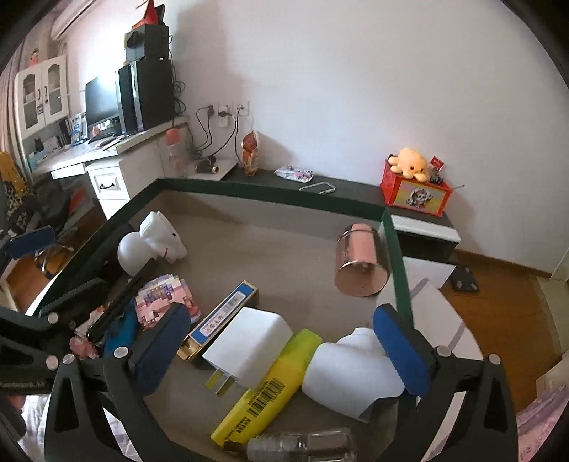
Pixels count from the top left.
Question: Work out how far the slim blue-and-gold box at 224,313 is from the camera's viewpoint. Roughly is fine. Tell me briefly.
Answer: About 6 inches from the camera.

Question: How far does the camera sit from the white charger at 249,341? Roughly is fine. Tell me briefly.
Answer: Looks like 5 inches.

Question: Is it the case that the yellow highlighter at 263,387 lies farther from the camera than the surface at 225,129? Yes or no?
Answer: no

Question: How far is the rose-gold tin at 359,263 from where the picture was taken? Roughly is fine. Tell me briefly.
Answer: About 6 inches.

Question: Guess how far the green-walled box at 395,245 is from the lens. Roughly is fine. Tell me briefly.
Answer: 6 inches or so.

